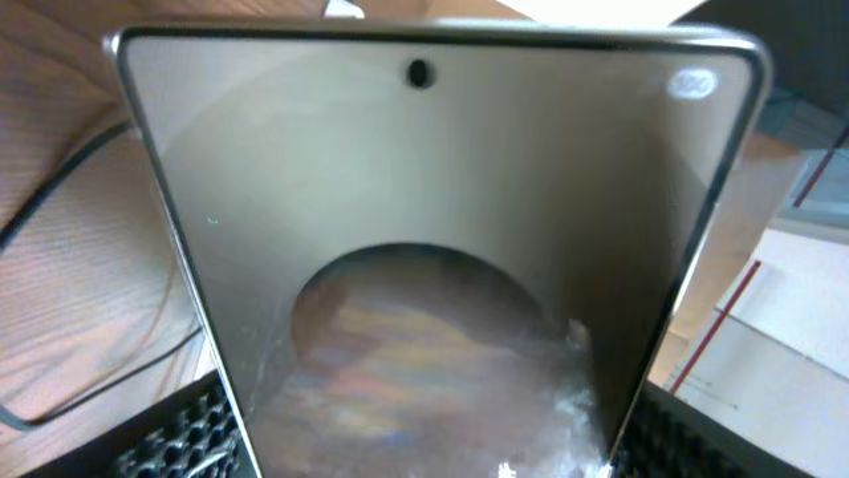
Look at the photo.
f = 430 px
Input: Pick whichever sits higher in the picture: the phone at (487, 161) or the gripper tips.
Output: the phone at (487, 161)
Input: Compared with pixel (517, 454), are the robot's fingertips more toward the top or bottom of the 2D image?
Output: top
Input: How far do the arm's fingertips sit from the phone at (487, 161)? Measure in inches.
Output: 2.3in
